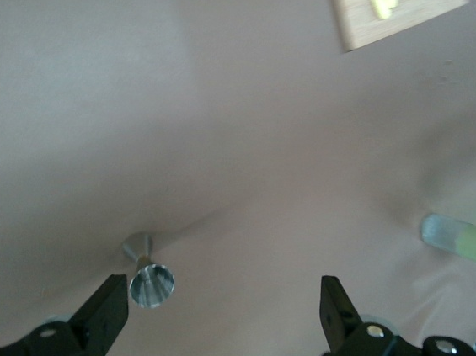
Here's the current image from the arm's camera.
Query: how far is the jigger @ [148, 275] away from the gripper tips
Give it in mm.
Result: The gap between the jaw tips and the jigger @ [148, 275] is about 227 mm.
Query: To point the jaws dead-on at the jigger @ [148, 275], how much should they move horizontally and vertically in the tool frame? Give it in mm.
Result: To line the gripper up with the jigger @ [148, 275] in its own frame, it should move 98 mm left and 85 mm down.
